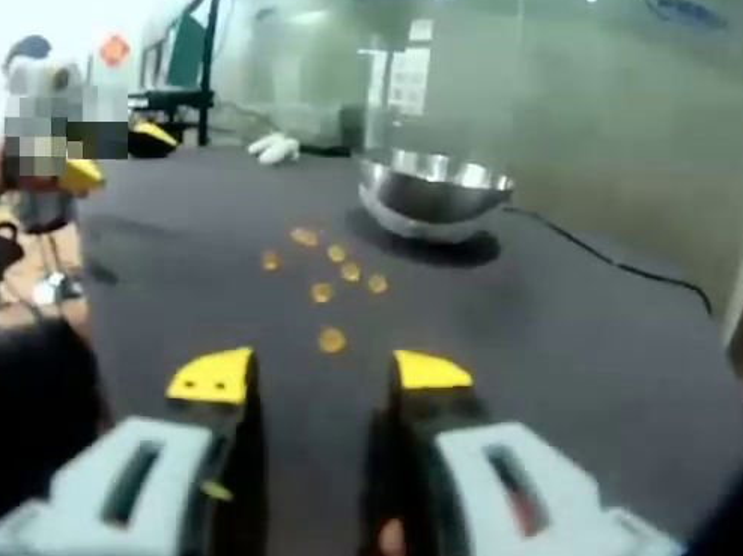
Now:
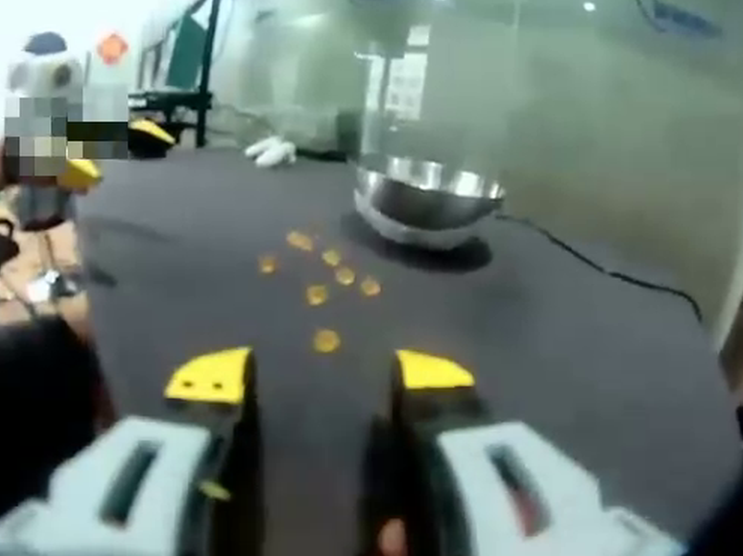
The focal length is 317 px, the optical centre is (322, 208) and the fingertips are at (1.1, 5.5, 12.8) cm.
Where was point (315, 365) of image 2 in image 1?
[320, 365]
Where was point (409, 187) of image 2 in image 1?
[416, 179]
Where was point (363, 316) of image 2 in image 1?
[369, 313]
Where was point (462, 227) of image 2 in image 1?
[470, 220]
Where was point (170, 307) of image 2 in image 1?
[172, 306]
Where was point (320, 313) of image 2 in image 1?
[325, 311]
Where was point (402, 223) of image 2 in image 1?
[409, 217]
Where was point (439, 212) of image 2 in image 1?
[447, 205]
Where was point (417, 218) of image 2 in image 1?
[424, 212]
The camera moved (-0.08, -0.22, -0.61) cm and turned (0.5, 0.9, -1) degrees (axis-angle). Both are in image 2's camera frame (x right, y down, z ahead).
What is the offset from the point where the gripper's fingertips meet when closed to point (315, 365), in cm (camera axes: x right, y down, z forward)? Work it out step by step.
In image 1: (320, 365)
Lens distortion: small
Corrected for the turn = (320, 365) rotated by (-0.5, -0.9, 1) degrees = (312, 368)
Shift in x = 312 - 315 = -3 px, too small to triangulate
Estimated depth ~ 18.2 cm
Right of the camera ~ -0.4 cm
Down from the camera ~ 9.9 cm
From the fingertips = (right, down, depth) - fingertips = (-0.4, 9.9, 18.2) - (1.1, 5.5, 12.8) = (-1.5, 4.4, 5.4) cm
Between the fingers? no
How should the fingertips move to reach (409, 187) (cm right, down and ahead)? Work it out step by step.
In image 1: (416, 179)
Lens distortion: small
Corrected for the turn = (416, 179) rotated by (-0.5, -0.9, 1) degrees = (411, 184)
Shift in y = 184 - 187 = -3 px, too small to triangulate
Estimated depth ~ 29.5 cm
Right of the camera ~ 8.4 cm
Down from the camera ~ -2.1 cm
From the fingertips = (right, down, depth) - fingertips = (8.4, -2.1, 29.5) - (1.1, 5.5, 12.8) = (7.3, -7.6, 16.7) cm
Between the fingers? no
